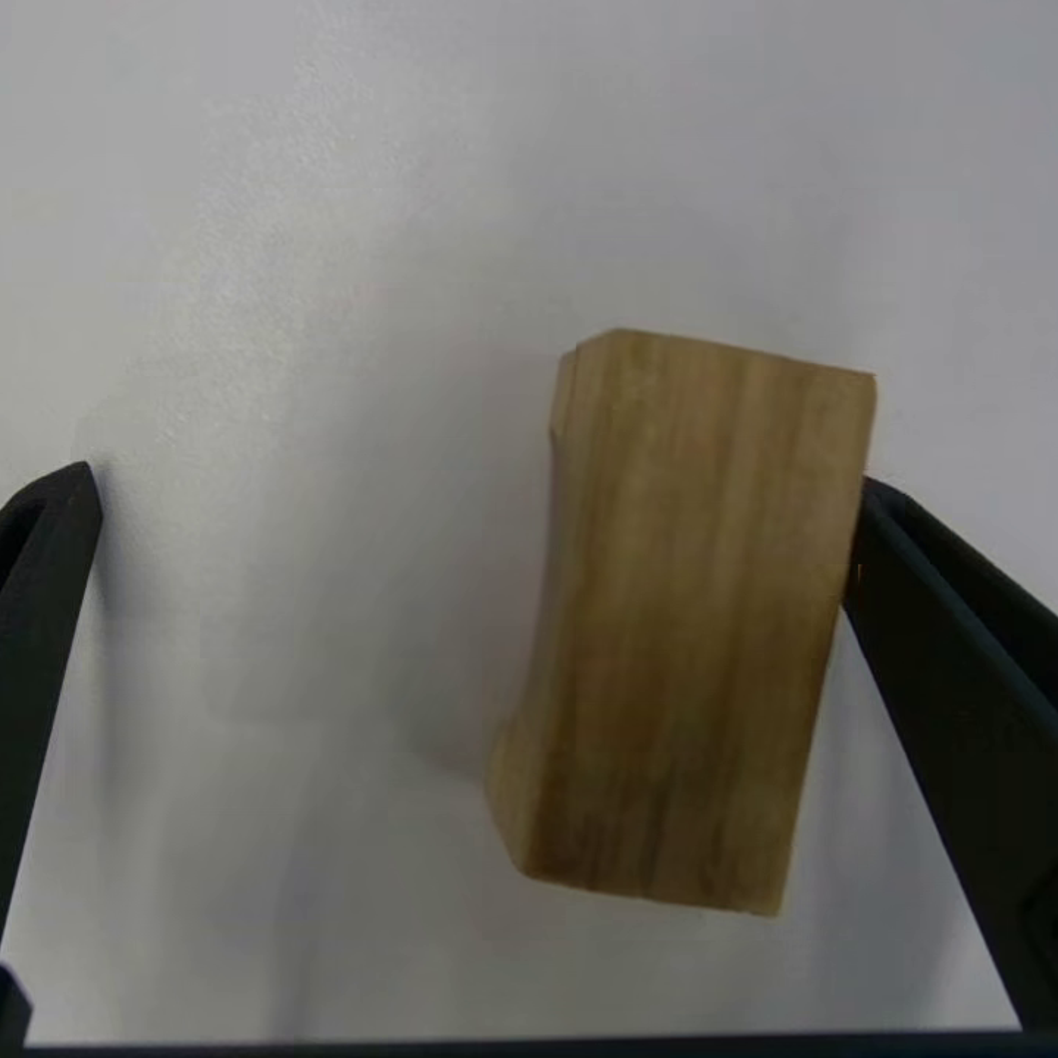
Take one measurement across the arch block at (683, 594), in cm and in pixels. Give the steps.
True size ~ 5.8 cm
Opposite edges: (630, 897), (727, 346)
Size in pixels = sqrt((727 - 630)**2 + (897 - 346)**2) = 559 px
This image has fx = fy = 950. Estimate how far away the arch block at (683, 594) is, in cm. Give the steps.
Distance from the camera = focal length * true size / size in pixels = 950 * 5.8 / 559 = 9.9 cm
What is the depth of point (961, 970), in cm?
12.7
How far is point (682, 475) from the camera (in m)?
0.097
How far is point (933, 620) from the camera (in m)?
0.095
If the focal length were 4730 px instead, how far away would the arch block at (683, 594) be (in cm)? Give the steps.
Distance from the camera = focal length * true size / size in pixels = 4730 * 5.8 / 559 = 49.1 cm
